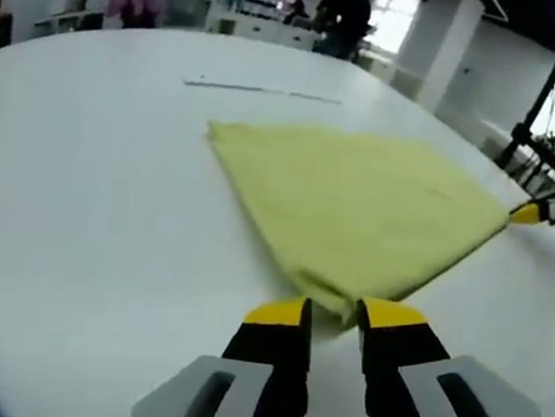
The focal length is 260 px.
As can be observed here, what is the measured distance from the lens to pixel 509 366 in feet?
0.355

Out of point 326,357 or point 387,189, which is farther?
point 387,189

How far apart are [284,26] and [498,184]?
91.32 inches

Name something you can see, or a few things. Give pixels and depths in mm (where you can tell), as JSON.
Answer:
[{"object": "folded yellow-green garment", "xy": [353, 207], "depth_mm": 212}, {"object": "white table", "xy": [65, 183]}]

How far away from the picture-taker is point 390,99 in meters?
0.624

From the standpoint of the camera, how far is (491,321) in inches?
5.57

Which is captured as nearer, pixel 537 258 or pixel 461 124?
pixel 537 258

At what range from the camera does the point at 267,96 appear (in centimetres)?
37.2

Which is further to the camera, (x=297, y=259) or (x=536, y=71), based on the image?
(x=536, y=71)

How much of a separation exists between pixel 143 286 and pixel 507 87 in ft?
16.309

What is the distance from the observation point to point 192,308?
0.397 ft

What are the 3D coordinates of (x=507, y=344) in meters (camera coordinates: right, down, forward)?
(0.173, 0.117, 0.124)

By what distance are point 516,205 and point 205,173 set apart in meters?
0.527

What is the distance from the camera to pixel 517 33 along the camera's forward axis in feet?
7.038

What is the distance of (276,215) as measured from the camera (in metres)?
0.180

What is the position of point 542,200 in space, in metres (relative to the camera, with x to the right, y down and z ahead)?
(0.369, -0.003, 0.223)

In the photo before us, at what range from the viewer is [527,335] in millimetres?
129

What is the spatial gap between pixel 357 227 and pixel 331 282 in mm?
72
